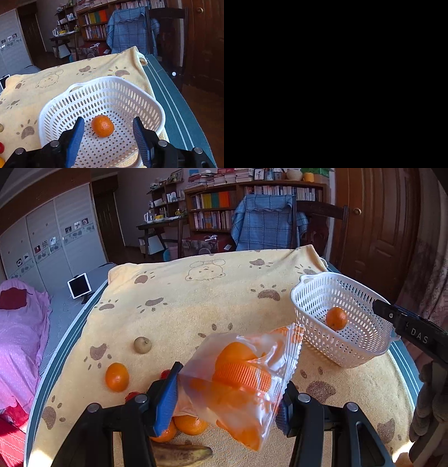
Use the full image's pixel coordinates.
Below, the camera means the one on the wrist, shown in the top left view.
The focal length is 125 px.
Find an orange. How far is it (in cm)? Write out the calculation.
Position in the image: (102, 125)
Edges: (95, 116), (109, 135)
Apparent size = √((109 − 95)² + (135 − 116)²) = 24 px
True size ≈ 4.1 cm
Distance from the camera = focal length × true size ÷ apparent size = 125 × 4.1 ÷ 24 = 21.4 cm
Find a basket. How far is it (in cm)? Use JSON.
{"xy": [60, 109], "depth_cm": 21.9}
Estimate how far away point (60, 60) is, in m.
3.20
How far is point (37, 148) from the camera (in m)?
0.21
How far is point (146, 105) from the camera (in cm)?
18.4
